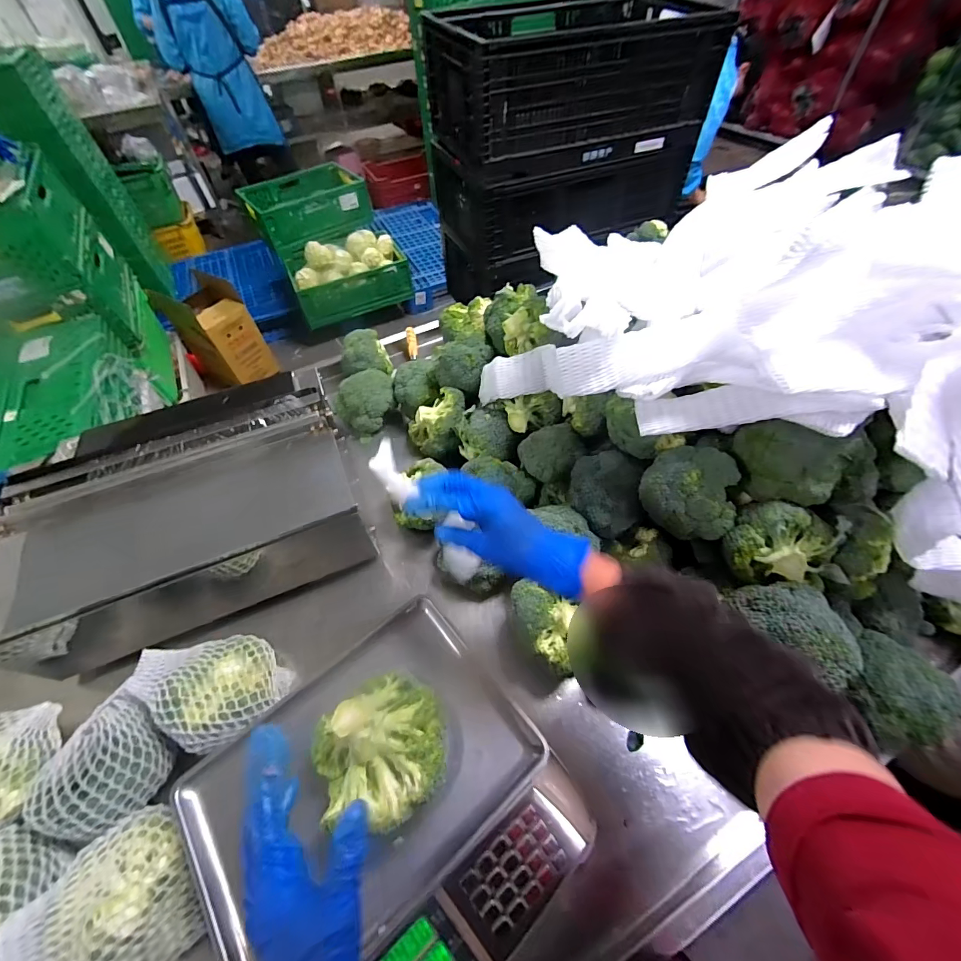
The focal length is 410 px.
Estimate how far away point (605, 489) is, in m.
0.58
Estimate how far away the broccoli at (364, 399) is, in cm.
88.4
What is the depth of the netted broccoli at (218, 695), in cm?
54.8
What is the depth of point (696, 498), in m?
0.49
